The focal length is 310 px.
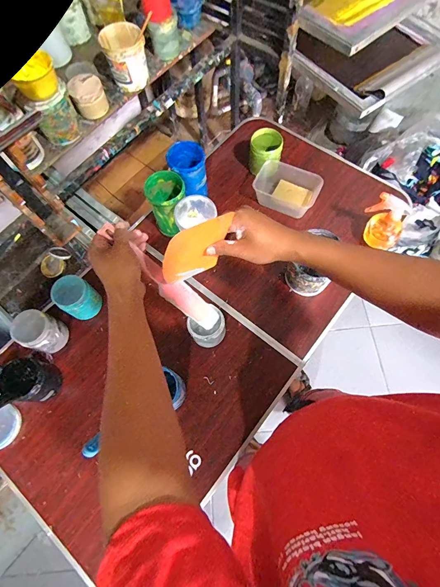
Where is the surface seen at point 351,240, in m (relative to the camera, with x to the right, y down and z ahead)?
(0.364, -0.148, 0.846)

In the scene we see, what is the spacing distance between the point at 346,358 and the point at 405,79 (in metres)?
1.049

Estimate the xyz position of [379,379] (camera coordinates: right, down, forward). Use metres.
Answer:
(0.705, 0.378, 1.348)

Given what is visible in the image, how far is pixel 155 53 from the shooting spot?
37.64 inches

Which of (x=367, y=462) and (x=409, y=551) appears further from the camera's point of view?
(x=367, y=462)

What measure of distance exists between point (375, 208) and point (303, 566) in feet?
2.381

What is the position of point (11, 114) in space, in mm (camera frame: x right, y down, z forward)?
(-502, -431, 735)

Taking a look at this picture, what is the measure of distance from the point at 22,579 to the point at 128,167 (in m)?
1.827

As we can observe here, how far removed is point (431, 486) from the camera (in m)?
0.221

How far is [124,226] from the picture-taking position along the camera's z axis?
0.451 meters

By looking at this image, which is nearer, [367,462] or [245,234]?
[367,462]

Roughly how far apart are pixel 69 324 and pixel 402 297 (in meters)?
0.723

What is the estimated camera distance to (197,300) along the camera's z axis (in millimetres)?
527

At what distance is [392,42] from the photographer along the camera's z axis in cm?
109.0

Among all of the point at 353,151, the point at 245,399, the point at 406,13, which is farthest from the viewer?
the point at 353,151

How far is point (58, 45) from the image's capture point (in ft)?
3.198

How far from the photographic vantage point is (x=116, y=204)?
1.554 metres

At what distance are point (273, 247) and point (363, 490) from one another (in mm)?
274

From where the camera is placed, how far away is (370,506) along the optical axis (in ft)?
0.757

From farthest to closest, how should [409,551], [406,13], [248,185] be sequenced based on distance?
[406,13], [248,185], [409,551]

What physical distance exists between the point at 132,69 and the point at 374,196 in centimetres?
78.8

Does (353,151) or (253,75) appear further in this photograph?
(353,151)

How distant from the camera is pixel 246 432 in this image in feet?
2.263
